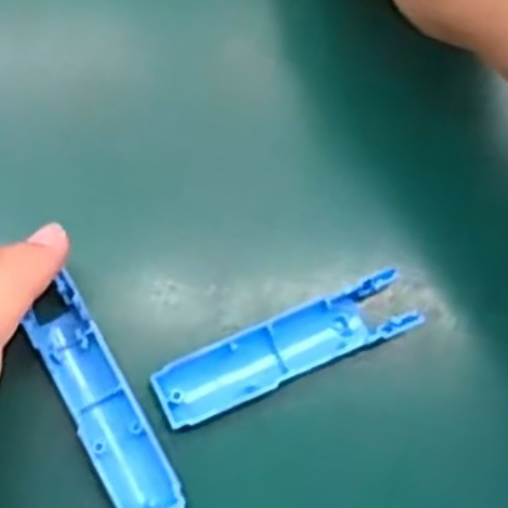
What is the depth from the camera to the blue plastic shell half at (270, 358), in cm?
28.0
